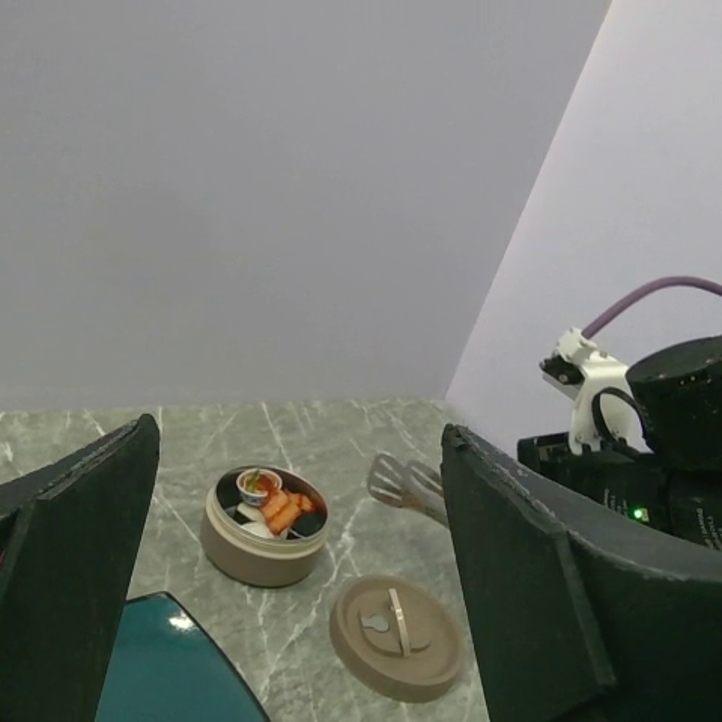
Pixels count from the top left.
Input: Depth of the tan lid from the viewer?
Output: 487 mm.
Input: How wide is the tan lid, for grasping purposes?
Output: 111 mm.
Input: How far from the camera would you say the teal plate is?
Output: 400 mm.
